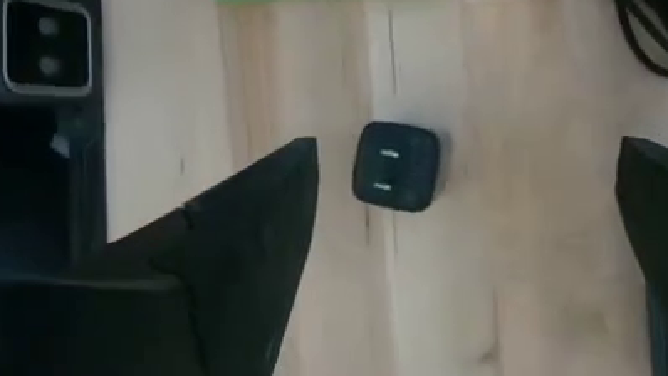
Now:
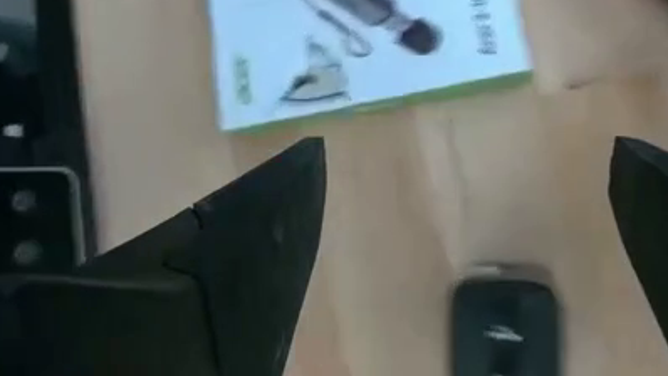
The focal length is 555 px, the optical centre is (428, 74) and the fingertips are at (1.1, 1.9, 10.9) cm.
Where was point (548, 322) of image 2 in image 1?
[431, 156]
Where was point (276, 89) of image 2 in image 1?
out of view
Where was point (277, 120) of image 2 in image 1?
out of view
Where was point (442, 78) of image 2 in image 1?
out of view
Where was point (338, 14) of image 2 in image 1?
out of view
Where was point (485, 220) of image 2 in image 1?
[408, 95]
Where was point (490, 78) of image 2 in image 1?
out of view
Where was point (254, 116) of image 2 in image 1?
out of view
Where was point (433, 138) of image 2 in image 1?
[375, 23]
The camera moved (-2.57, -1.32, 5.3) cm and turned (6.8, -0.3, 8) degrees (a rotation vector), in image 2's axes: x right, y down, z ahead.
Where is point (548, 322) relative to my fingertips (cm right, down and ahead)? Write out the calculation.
In image 1: (431, 156)
Lens distortion: small
Without the rotation = (431, 156) rotated by (-6.8, 0.3, -8) degrees = (450, 223)
Parallax in y = 223 − 322 = -99 px
Pixels from centre = 223 − 74 = 149 px
Depth = (focal length × move down − pixels from centre × move ahead) / parallax = (555 × (-1.32) − 149 × 5.3) / (-99) = (-732.6 − 789.7) / (-99) = -1522.3 / (-99) = 15.4 cm
Right of the camera = (x − centre x) × depth / focal length = (548 − 428) × 15.4 / 555 = 3.3 cm
Down from the camera = (y − centre y) × depth / focal length = (322 − 74) × 15.4 / 555 = 6.9 cm
From the fingertips = (right, down, depth) − fingertips = (3.3, 6.9, 15.4) − (1.1, 1.9, 10.9) = (2.2, 5.0, 4.5) cm
Would closing now pinch that exact spot? no
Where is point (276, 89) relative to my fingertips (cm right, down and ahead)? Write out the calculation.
In image 1: out of view, so can't triangulate
Depth ≈ 20.4 cm
Right of the camera = (x − centre x) × depth / focal length = (276 − 428) × 20.4 / 555 = -5.6 cm
Down from the camera = (y − centre y) × depth / focal length = (89 − 74) × 20.4 / 555 = 0.6 cm
From the fingertips = (right, down, depth) − fingertips = (-5.6, 0.6, 20.4) − (1.1, 1.9, 10.9) = (-6.7, -1.3, 9.5) cm
Would closing now pinch that exact spot? no
